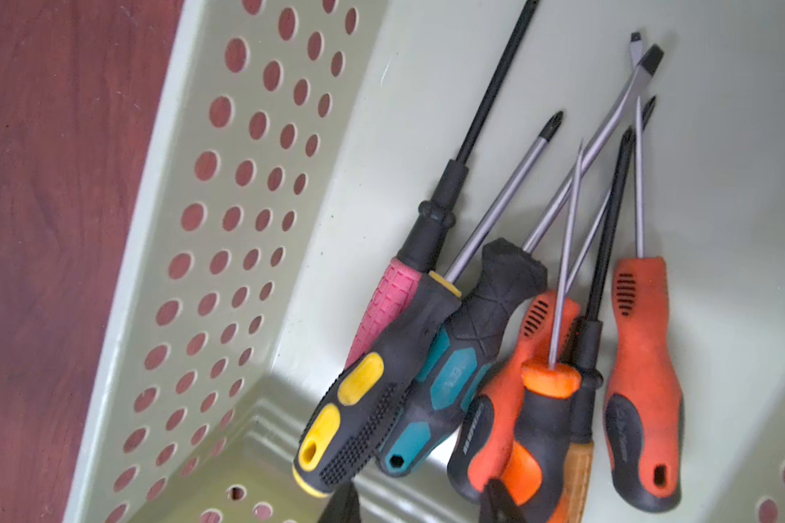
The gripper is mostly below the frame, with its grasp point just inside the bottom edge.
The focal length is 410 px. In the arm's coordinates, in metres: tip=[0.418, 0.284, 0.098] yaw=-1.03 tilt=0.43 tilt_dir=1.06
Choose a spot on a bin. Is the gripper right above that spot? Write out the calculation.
Bin: pixel (214, 320)
Spot straight below the gripper: (464, 405)
Offset right in the image ≈ -0.089 m
Offset up in the image ≈ 0.030 m
Image right, in the arm's axes = (cos(yaw), sin(yaw)) = (cos(-1.03), sin(-1.03)) = (0.515, -0.857)
Image up, in the arm's axes = (-sin(yaw), cos(yaw)) = (0.857, 0.515)
Move = offset right · image right + offset up · image up = -0.089 · (0.515, -0.857) + 0.030 · (0.857, 0.515) = (-0.020, 0.092) m
Goal = tip + move = (0.418, 0.284) + (-0.020, 0.092) = (0.398, 0.376) m
Length of the move = √((-0.020)² + 0.092²) = 0.094 m
Lined up (within 0.02 m)? 0.094 ≥ 0.02, so no
